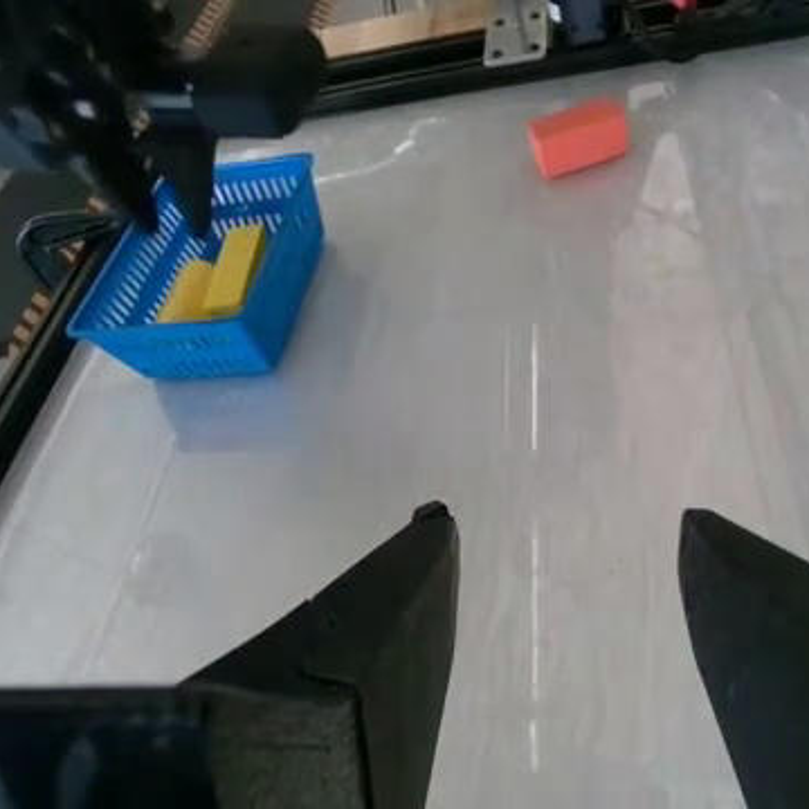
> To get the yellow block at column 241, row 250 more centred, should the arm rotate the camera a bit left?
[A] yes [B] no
[A]
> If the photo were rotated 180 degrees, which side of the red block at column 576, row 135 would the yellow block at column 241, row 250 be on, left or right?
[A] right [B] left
[A]
